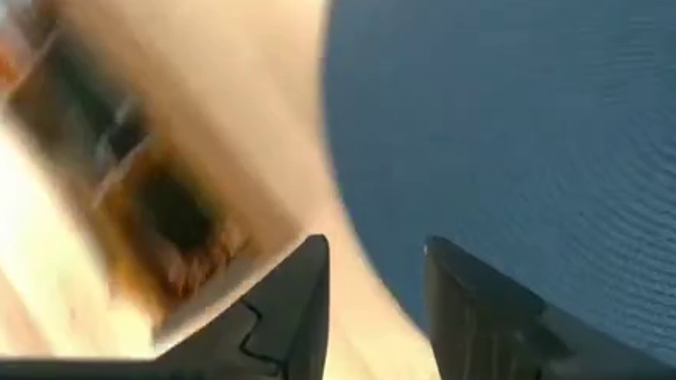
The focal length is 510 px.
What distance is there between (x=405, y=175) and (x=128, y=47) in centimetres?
17.0

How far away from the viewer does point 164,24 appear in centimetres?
29.0

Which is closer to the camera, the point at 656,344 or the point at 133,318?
the point at 656,344

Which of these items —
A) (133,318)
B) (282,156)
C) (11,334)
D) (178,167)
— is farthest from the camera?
(11,334)

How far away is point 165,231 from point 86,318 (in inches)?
5.76

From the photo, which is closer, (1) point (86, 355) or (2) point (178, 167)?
(2) point (178, 167)

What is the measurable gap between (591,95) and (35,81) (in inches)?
10.79

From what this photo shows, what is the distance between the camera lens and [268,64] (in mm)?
276

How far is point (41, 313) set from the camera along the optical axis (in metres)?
0.336

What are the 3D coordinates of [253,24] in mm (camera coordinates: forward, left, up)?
(276, 47, 92)

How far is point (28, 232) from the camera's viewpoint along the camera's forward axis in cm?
33.2

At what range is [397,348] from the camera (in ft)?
0.893

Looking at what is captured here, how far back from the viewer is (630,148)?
0.234 m

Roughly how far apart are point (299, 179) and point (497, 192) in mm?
104

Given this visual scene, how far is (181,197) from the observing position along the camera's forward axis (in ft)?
0.745

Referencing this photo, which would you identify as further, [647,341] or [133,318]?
[133,318]

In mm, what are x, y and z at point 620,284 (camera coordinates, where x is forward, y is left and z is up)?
(240, -133, -44)

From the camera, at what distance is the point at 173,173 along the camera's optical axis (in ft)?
0.751

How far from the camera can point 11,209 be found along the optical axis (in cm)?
33.4

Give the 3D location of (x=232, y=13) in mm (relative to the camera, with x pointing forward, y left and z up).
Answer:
(278, 59, 99)

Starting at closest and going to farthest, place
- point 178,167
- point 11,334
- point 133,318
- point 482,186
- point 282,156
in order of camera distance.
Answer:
1. point 178,167
2. point 482,186
3. point 282,156
4. point 133,318
5. point 11,334

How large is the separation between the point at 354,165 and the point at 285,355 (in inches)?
8.17

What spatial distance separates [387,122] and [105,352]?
23.5 cm
